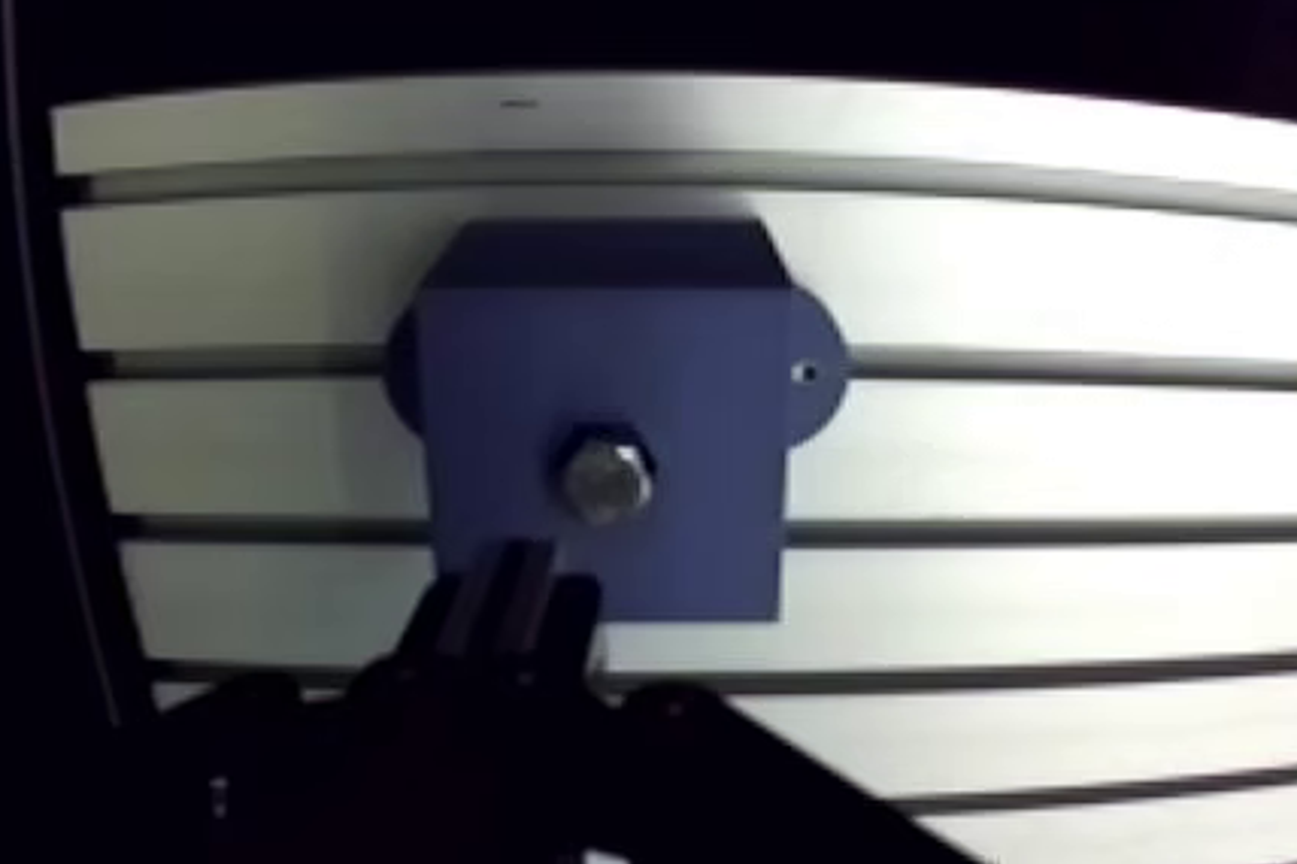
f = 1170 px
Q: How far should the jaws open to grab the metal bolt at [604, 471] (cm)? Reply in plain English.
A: The metal bolt at [604, 471] is approximately 1.8 centimetres in width.
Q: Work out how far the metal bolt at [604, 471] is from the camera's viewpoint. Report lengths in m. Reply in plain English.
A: Seen from the camera, the metal bolt at [604, 471] lies at a depth of 0.228 metres.
